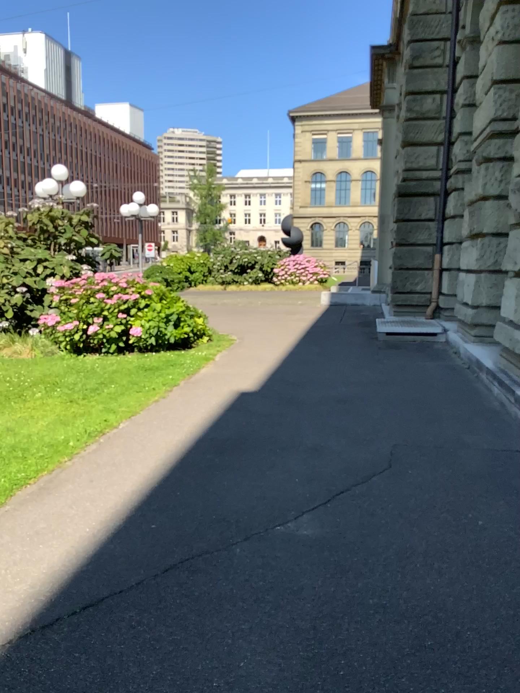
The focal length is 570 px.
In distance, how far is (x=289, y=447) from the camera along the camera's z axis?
4.47 m

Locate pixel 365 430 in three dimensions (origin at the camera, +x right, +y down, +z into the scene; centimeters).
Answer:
(91, 78, 483)

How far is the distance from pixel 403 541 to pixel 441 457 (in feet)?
4.44

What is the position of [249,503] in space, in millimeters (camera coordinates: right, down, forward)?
(-60, 1007, 3473)

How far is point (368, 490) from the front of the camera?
3.67 m

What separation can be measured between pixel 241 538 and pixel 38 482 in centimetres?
154

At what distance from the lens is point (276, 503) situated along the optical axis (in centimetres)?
348

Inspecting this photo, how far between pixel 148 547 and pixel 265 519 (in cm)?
68

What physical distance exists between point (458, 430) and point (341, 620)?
280 centimetres

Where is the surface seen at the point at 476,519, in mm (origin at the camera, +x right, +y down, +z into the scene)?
(1245, 1034, 3248)

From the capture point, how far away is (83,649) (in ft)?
7.24

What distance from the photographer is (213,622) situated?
237 centimetres

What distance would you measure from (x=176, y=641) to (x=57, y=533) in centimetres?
115

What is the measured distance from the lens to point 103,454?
166 inches

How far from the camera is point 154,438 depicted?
4609 mm

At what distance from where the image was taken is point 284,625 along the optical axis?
235 centimetres

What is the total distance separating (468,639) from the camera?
2.25m
